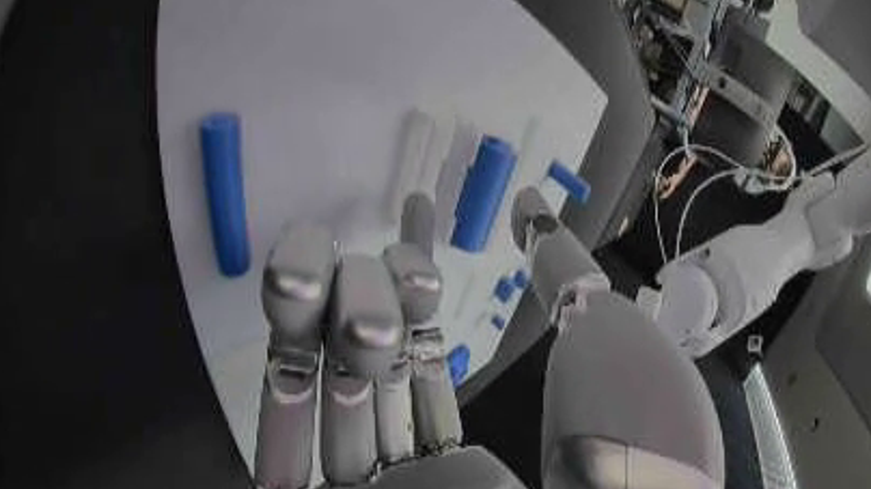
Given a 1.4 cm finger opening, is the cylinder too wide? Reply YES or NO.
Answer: YES
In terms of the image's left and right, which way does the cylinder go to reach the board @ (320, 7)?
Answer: left
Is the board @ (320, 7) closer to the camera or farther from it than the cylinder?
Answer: closer
